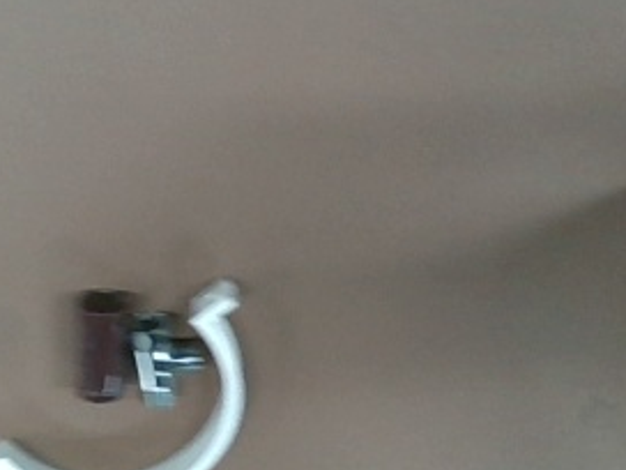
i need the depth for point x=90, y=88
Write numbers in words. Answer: Forty-seven centimetres
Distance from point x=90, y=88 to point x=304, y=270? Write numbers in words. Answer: Seventeen centimetres
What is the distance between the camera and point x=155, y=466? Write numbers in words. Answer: Fifty-seven centimetres
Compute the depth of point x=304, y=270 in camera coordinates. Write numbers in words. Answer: Fifty-four centimetres
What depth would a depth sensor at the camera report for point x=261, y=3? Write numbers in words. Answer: Forty-seven centimetres
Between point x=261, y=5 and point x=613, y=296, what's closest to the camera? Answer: Point x=261, y=5
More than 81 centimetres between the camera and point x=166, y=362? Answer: Nope
